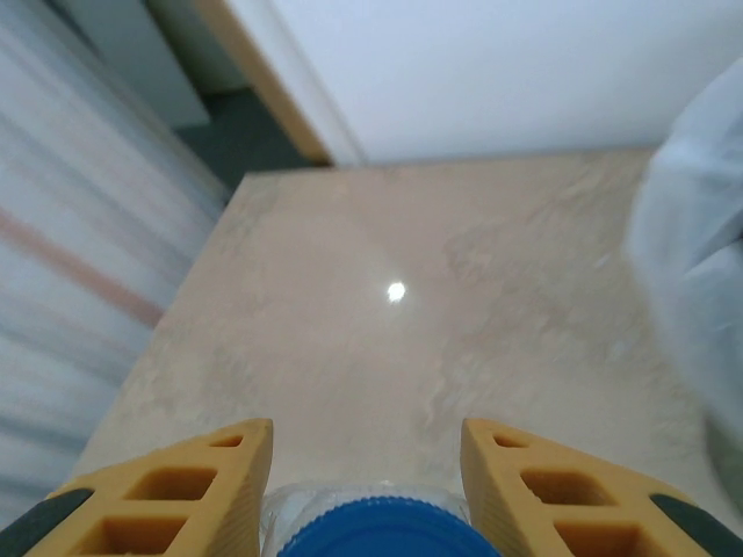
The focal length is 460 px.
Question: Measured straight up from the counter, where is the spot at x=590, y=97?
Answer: 0.06 meters.

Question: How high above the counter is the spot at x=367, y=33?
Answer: 0.19 meters.

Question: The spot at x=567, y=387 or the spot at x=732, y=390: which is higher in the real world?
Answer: The spot at x=732, y=390.

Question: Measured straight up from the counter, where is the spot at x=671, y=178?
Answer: 0.27 meters.

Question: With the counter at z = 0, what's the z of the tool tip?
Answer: 0.35 meters.

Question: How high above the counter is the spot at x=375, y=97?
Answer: 0.10 meters.

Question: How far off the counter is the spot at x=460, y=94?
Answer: 0.09 meters.

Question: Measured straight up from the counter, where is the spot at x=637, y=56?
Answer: 0.10 meters.

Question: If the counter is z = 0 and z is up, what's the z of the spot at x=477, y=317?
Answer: 0.00 meters.

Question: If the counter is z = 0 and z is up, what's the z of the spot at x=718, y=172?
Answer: 0.27 meters.

